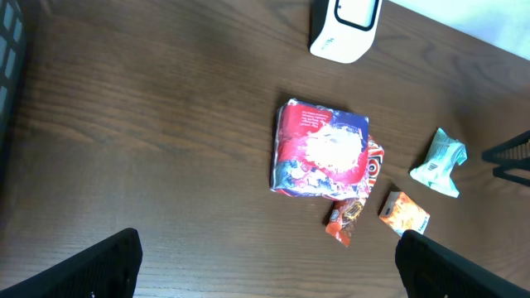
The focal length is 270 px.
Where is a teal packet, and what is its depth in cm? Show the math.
Pixel: (448, 153)
Edge pixels: (431, 188), (460, 142)
Size in pixels = √((460 − 431)² + (188 − 142)²) = 54 px
True size ≈ 9.3 cm
Distance = focal length × true size ÷ size in pixels = 270 × 9.3 ÷ 54 = 46.5 cm
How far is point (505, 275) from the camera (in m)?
0.538
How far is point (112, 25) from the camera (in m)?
0.332
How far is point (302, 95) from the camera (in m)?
0.419
